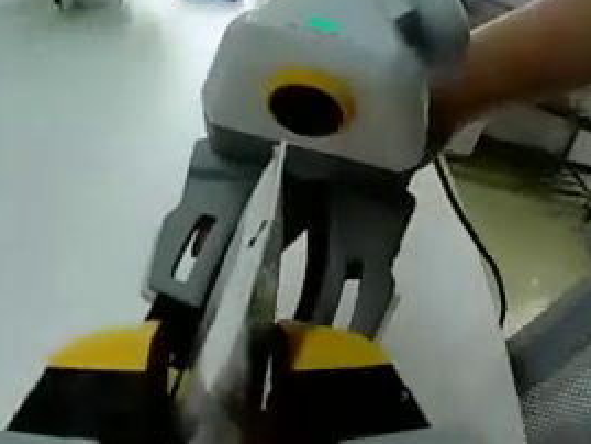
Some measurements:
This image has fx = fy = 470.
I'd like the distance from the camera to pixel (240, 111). 5.6 in
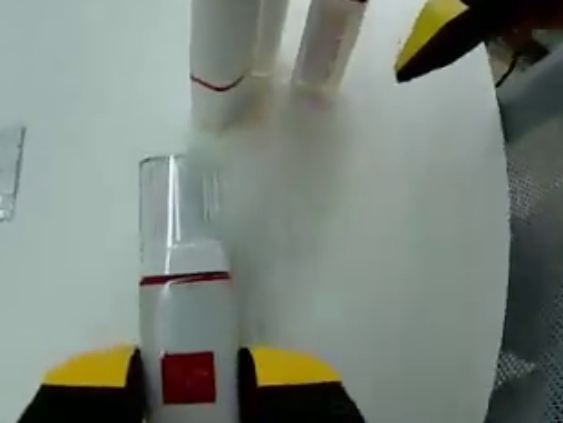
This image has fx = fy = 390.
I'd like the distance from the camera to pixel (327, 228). 8.0 in
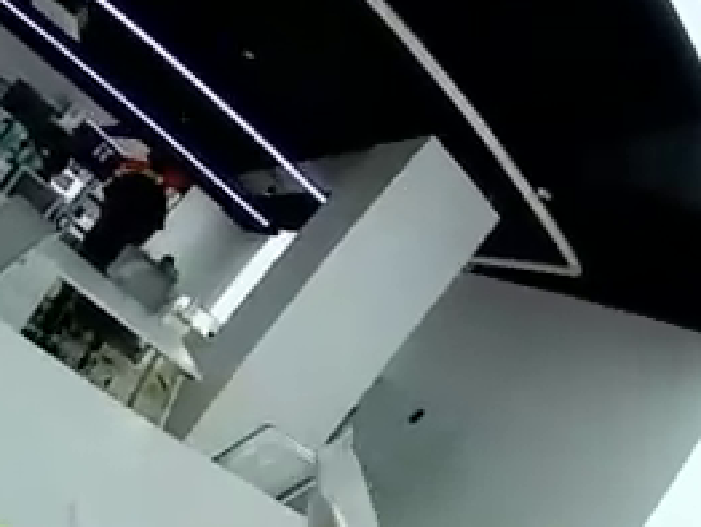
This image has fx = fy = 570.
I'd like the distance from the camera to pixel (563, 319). 139.8 in
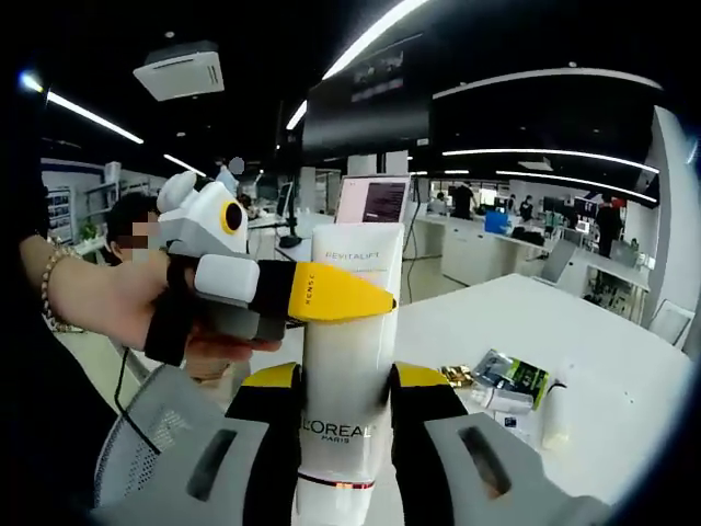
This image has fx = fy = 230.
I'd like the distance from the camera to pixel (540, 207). 166.8 in
